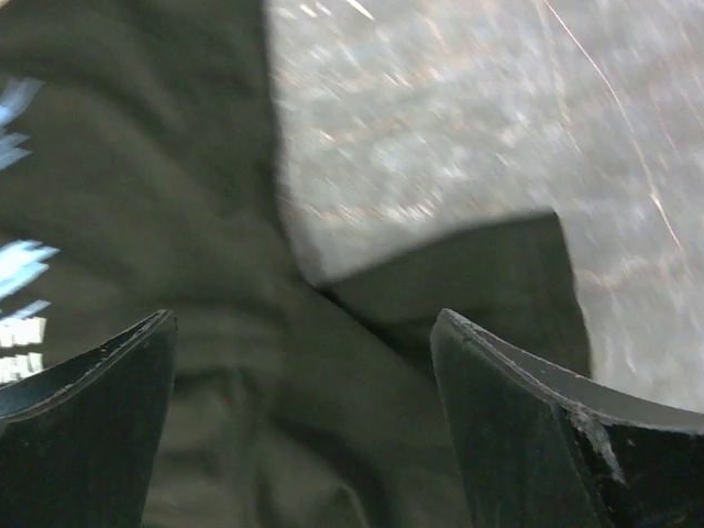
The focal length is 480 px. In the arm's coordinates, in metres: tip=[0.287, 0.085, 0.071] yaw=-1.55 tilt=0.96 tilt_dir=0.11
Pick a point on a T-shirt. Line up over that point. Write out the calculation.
T-shirt: pixel (63, 132)
Where the gripper would land: (319, 314)
Error right in the picture ≈ -0.125 m
Error up in the picture ≈ 0.086 m
Picture right, in the arm's axes = (cos(yaw), sin(yaw)) = (cos(-1.55), sin(-1.55)) = (0.021, -1.000)
Picture up, in the arm's axes = (-sin(yaw), cos(yaw)) = (1.000, 0.021)
Move = error right × picture right + error up × picture up = -0.125 × (0.021, -1.000) + 0.086 × (1.000, 0.021) = (0.083, 0.127) m
New position = tip + move = (0.287, 0.085) + (0.083, 0.127) = (0.370, 0.212) m
Length of the move = √(0.083² + 0.127²) = 0.152 m
Lined up before the move (within 0.02 m)? 0.152 ≥ 0.02, so no
